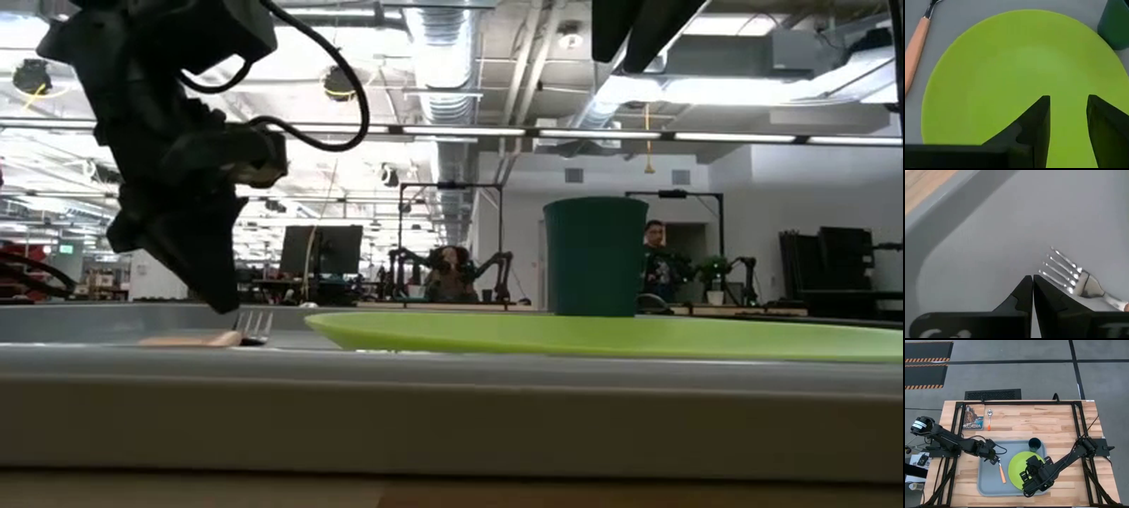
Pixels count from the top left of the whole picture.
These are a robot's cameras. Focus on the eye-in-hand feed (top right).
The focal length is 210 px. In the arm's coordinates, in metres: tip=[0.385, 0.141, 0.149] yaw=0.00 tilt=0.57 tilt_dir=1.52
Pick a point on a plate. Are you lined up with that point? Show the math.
Plate: at (1022, 74)
Where the gripper would land: (1052, 109)
Error right in the picture ≈ -0.039 m
Error up in the picture ≈ 0.041 m
Picture right, in the arm's axes = (cos(yaw), sin(yaw)) = (cos(0.00), sin(0.00)) = (1.000, 0.000)
Picture up, in the arm's axes = (-sin(yaw), cos(yaw)) = (0.000, 1.000)
Move = error right × picture right + error up × picture up = -0.039 × (1.000, 0.000) + 0.041 × (0.000, 1.000) = (-0.039, 0.041) m
New position = tip + move = (0.385, 0.141) + (-0.039, 0.041) = (0.346, 0.182) m
Distance to move = √((-0.039)² + 0.041²) = 0.057 m
Lined up (within 0.02 m)? 0.057 ≥ 0.02, so no
